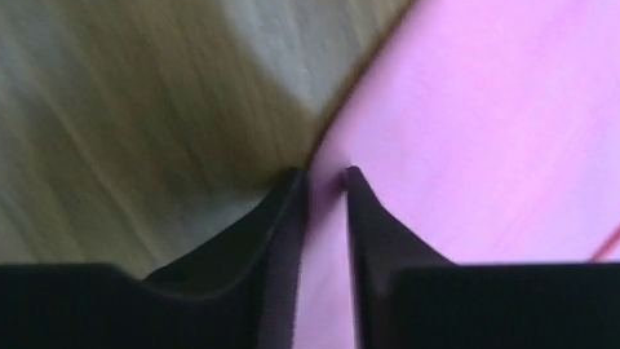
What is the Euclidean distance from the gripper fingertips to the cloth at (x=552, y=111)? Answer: approx 0.088 metres
